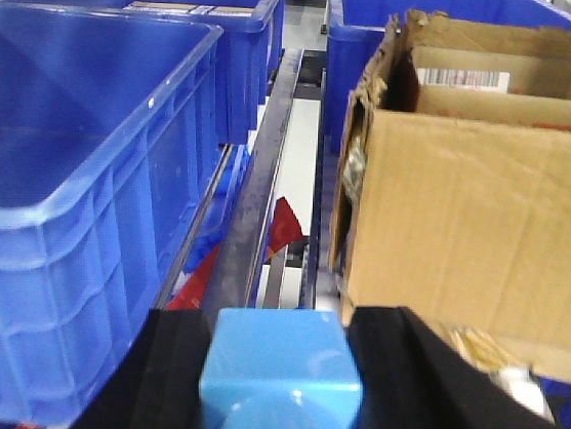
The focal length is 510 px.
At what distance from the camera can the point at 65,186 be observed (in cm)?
25.1

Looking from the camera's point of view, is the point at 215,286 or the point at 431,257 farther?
the point at 215,286

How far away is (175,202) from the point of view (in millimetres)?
459

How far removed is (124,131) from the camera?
0.307m

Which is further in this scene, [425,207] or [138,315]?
[138,315]

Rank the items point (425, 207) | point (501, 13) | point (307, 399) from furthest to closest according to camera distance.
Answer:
1. point (501, 13)
2. point (425, 207)
3. point (307, 399)

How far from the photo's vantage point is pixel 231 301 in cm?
40.9

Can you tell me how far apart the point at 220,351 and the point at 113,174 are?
21.8cm

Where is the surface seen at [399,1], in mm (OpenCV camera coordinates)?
(224, -422, 1018)

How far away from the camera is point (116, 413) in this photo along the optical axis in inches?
3.25

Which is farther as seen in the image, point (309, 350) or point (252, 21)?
point (252, 21)

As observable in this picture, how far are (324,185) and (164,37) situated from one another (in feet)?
0.844

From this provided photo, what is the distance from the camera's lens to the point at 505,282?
0.324 meters

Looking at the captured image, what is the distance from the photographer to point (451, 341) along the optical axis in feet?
1.170

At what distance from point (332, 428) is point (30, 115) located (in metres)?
0.698

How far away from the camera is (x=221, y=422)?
0.089 metres

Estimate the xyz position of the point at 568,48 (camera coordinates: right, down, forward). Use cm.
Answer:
(28.0, -16.4, 51.5)

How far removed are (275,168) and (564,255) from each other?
0.342 meters

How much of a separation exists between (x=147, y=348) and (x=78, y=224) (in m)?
0.176

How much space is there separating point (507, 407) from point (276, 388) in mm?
37

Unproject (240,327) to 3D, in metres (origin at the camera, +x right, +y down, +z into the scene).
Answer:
(-0.010, 0.024, 0.107)

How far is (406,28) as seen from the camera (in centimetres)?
51.4

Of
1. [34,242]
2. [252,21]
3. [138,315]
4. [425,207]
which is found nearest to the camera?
[34,242]
